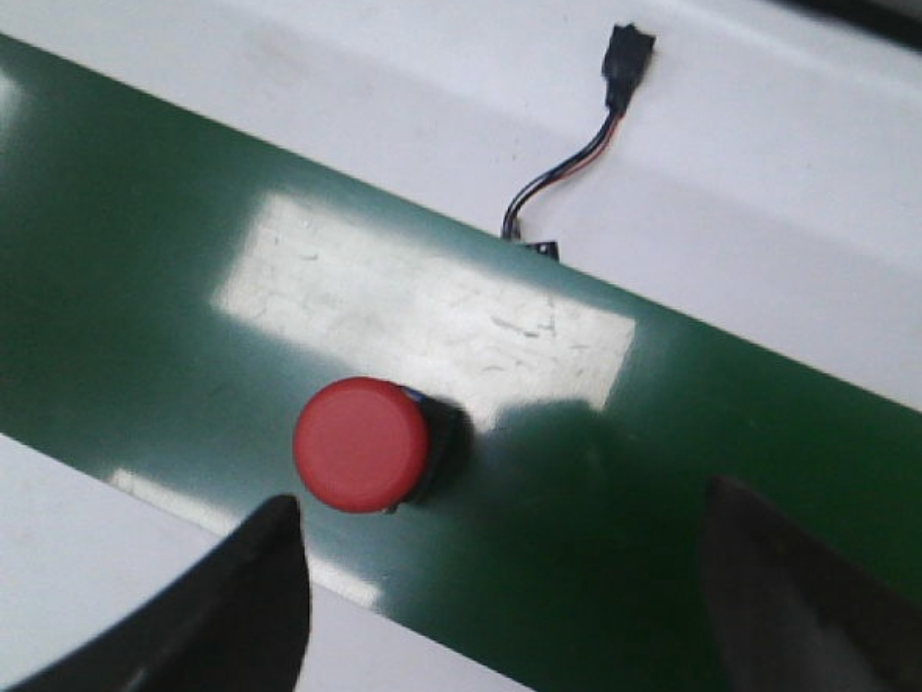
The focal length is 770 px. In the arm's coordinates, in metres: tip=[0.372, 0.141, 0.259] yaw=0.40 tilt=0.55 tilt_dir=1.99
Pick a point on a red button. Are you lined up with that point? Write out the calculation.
Red button: pixel (360, 444)
Where the gripper would land: (521, 511)
Offset right in the image ≈ -0.037 m
Offset up in the image ≈ 0.020 m
Image right, in the arm's axes = (cos(yaw), sin(yaw)) = (cos(0.40), sin(0.40)) = (0.921, 0.389)
Image up, in the arm's axes = (-sin(yaw), cos(yaw)) = (-0.389, 0.921)
Move = offset right × image right + offset up × image up = -0.037 × (0.921, 0.389) + 0.020 × (-0.389, 0.921) = (-0.042, 0.004) m
Goal = tip + move = (0.372, 0.141) + (-0.042, 0.004) = (0.330, 0.145) m
Length of the move = √((-0.042)² + 0.004²) = 0.042 m
Lined up (within 0.02 m)? 0.042 ≥ 0.02, so no
